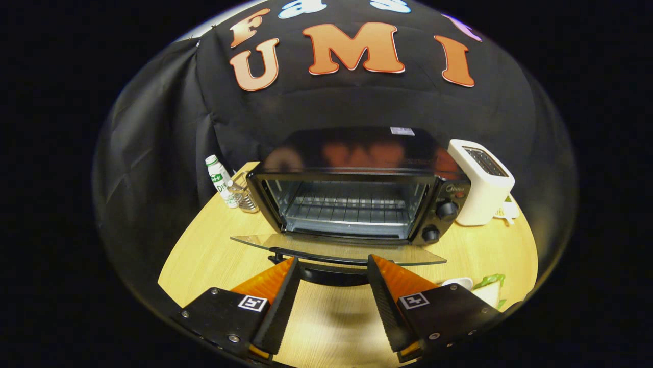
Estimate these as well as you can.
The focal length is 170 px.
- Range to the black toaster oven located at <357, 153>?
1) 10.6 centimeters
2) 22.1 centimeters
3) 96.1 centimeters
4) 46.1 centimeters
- 2
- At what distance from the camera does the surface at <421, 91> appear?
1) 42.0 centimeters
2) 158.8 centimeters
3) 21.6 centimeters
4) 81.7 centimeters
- 1
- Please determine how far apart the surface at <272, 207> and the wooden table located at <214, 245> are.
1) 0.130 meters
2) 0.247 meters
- 2
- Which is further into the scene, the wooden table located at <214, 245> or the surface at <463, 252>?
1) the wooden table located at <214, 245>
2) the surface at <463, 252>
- 1
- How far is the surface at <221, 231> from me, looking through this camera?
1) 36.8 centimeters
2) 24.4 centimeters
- 1
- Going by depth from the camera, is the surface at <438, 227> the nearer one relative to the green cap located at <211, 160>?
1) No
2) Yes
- 2
